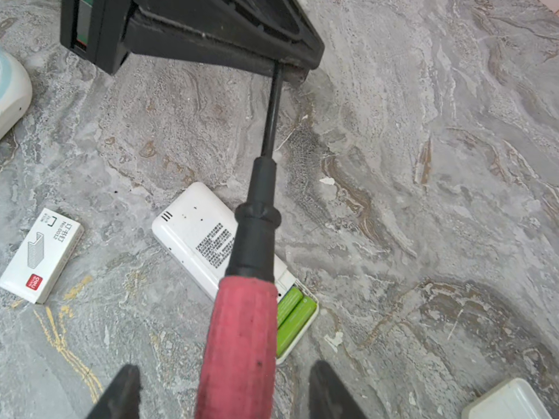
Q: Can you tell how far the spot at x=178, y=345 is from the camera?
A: 10.0 in
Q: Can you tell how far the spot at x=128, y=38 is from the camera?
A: 5.2 in
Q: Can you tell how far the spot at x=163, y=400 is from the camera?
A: 9.5 in
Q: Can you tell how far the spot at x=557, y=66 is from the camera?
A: 17.3 in
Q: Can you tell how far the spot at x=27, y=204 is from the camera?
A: 10.3 in
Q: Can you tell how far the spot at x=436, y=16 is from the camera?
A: 17.0 in
